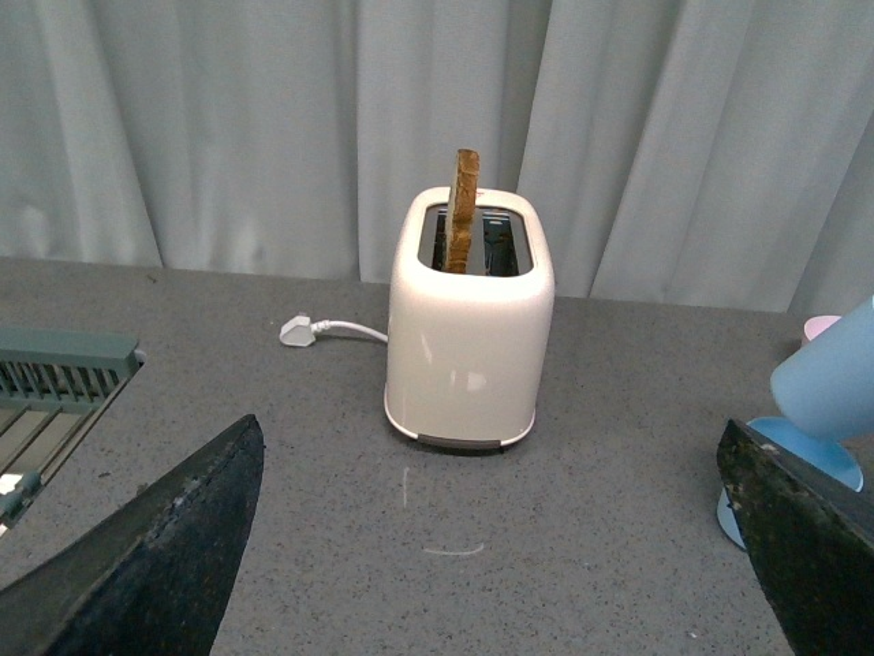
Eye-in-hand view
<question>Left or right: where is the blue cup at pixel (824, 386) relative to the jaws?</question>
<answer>Right</answer>
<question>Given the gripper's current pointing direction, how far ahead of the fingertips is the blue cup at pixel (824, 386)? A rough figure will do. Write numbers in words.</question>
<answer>Twenty-one centimetres</answer>
